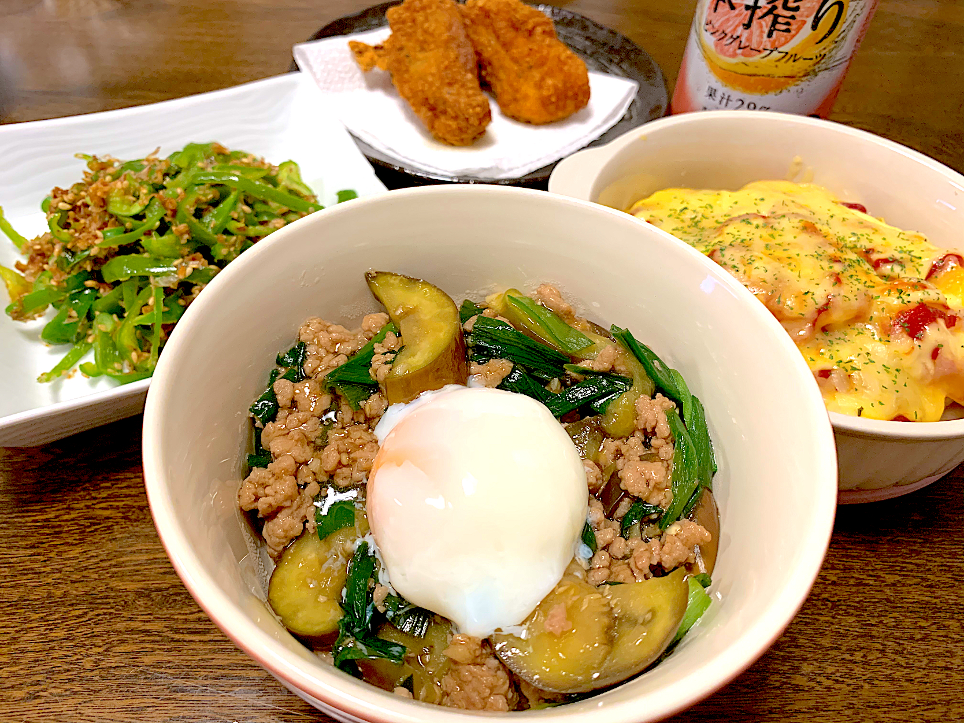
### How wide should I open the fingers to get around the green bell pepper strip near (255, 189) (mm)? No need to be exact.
around 6 millimeters

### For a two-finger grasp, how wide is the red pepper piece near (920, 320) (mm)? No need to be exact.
around 10 millimeters

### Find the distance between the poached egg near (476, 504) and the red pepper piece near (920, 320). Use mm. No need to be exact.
around 159 millimeters

